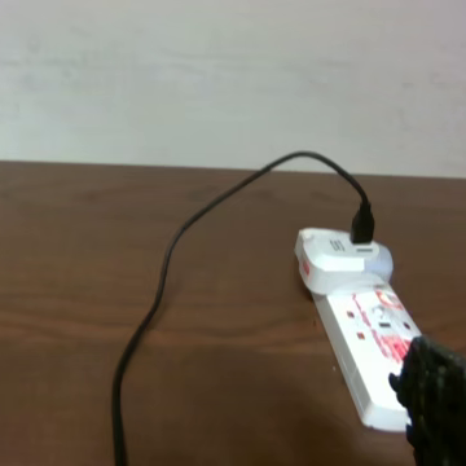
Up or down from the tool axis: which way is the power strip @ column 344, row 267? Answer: down
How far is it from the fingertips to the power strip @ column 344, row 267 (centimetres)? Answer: 26.2 centimetres
